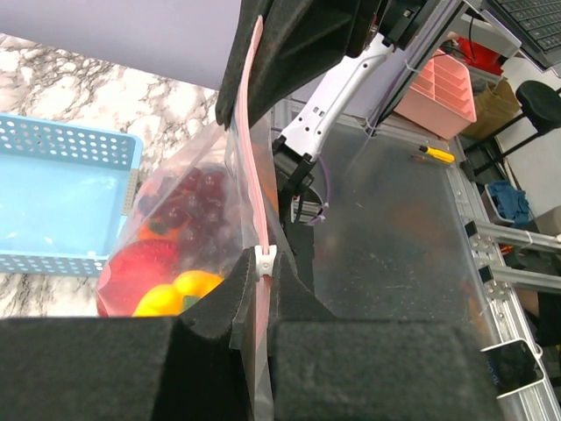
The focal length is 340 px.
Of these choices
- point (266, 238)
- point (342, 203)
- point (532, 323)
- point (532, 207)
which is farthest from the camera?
point (532, 207)

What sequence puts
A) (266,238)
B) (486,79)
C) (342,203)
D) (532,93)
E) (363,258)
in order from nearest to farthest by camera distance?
(266,238), (363,258), (342,203), (486,79), (532,93)

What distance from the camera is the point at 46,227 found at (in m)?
0.49

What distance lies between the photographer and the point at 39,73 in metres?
0.63

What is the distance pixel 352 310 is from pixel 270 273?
492mm

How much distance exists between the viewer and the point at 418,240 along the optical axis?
72.5 centimetres

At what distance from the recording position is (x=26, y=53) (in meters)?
0.65

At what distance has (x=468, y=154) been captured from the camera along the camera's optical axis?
100.33 inches

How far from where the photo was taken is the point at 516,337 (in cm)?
67.5

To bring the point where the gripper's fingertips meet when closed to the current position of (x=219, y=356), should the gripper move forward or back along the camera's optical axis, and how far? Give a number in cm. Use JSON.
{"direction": "back", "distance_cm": 10.1}

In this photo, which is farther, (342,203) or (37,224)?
(342,203)

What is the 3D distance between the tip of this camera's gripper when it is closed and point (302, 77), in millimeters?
94

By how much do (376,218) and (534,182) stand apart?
2.28 m

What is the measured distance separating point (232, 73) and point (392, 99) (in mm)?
725

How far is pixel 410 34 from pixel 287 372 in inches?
20.33

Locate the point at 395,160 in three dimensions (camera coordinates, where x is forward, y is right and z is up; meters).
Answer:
(0.838, 0.275, 0.132)

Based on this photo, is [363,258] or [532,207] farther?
[532,207]

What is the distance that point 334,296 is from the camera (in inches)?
23.21

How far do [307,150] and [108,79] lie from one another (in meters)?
0.46

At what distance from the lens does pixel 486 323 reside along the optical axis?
672 millimetres

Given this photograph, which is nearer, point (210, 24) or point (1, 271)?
point (1, 271)

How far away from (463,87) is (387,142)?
0.39 m

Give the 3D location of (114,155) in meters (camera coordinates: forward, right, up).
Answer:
(0.550, -0.272, 0.095)

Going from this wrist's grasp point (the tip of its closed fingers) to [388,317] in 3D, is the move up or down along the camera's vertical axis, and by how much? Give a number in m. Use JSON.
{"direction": "down", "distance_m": 0.163}

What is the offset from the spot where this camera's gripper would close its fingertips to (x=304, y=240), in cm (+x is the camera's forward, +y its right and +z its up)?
(47.8, 4.5, -2.8)

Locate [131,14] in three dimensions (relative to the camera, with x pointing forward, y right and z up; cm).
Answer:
(66.0, -29.7, 38.9)

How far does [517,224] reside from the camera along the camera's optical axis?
210.6 cm
